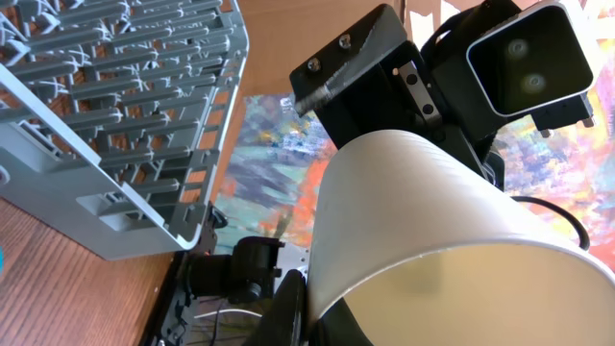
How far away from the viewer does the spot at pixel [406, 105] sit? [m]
~0.189 m

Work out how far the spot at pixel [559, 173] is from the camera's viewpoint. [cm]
~105.9 cm

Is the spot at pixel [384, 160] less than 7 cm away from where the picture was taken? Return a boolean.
false

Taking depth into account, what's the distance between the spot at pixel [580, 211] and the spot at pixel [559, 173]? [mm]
~264 mm

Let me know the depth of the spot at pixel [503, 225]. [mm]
~70 mm

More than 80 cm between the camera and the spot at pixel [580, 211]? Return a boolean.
true

